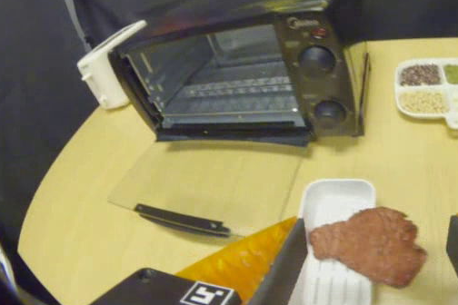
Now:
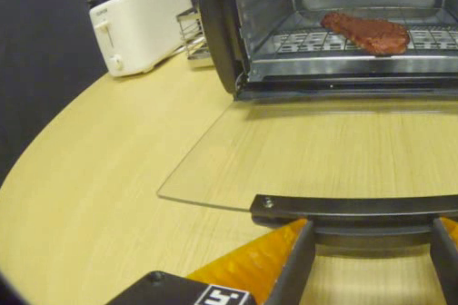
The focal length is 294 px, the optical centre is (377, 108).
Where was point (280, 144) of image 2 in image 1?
[177, 171]
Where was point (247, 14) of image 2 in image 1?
[153, 85]
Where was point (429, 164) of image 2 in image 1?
[239, 193]
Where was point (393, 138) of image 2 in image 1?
[231, 172]
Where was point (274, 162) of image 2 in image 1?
[172, 183]
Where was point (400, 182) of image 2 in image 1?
[219, 203]
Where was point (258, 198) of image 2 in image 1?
[141, 207]
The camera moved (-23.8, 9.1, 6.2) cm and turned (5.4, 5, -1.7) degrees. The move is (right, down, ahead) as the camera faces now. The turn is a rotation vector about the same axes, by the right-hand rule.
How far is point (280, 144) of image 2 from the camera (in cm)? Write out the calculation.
Same point in image 1: (177, 171)
Lens distortion: too large to triangulate
Depth ≈ 24.4 cm
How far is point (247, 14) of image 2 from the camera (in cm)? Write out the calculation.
Same point in image 1: (153, 85)
Lens distortion: too large to triangulate
Depth ≈ 26.1 cm
